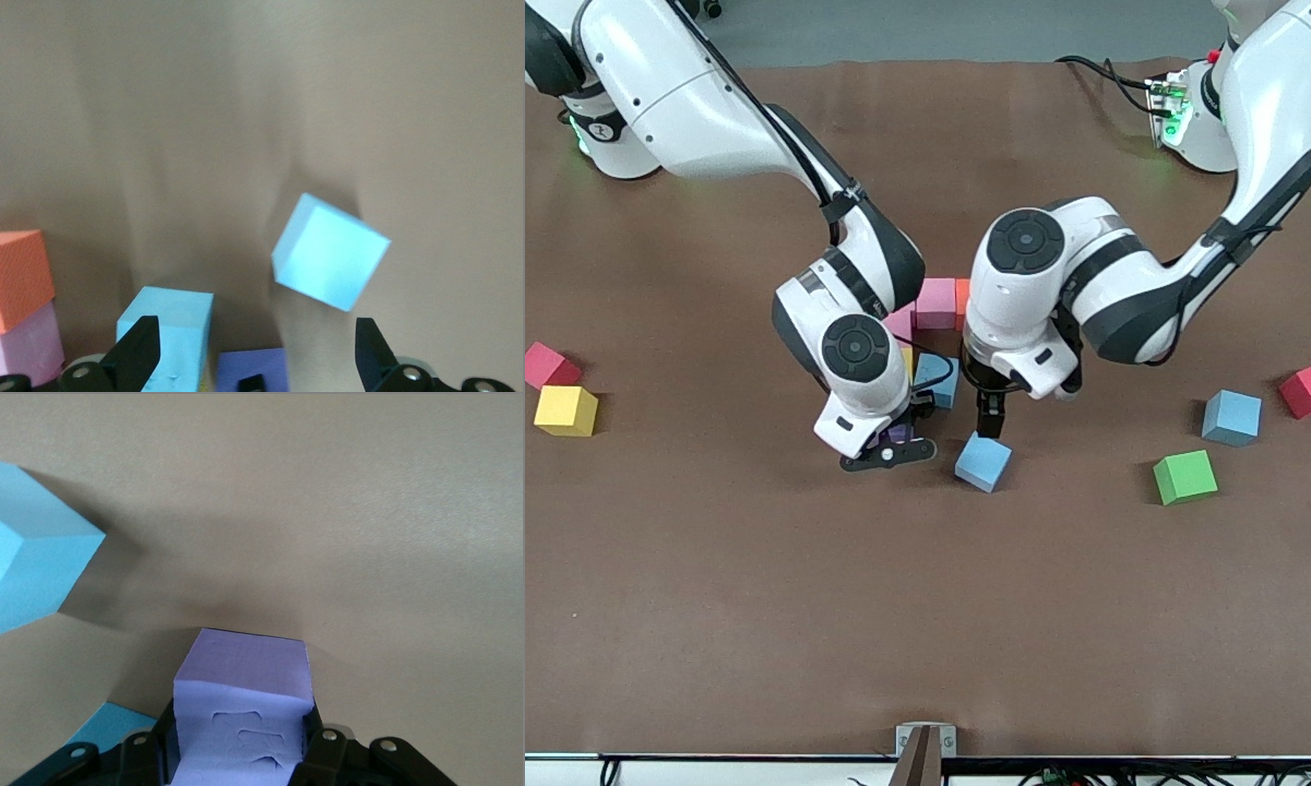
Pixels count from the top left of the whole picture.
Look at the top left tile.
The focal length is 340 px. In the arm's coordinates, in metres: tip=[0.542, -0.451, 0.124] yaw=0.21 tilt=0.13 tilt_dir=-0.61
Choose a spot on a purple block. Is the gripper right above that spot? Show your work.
Purple block: pixel (250, 361)
Where the gripper would land: (253, 255)
Error right in the image ≈ -0.006 m
Error up in the image ≈ -0.092 m
Image right, in the arm's axes = (cos(yaw), sin(yaw)) = (cos(0.21), sin(0.21)) = (0.978, 0.208)
Image up, in the arm's axes = (-sin(yaw), cos(yaw)) = (-0.208, 0.978)
Move = error right * image right + error up * image up = -0.006 * (0.978, 0.208) + (-0.092) * (-0.208, 0.978) = (0.013, -0.091) m
New position = tip + move = (0.542, -0.451) + (0.013, -0.091) = (0.555, -0.542) m
Length of the move = sqrt(0.013^2 + (-0.091)^2) = 0.092 m
Lined up (within 0.02 m)? 0.092 >= 0.02, so no
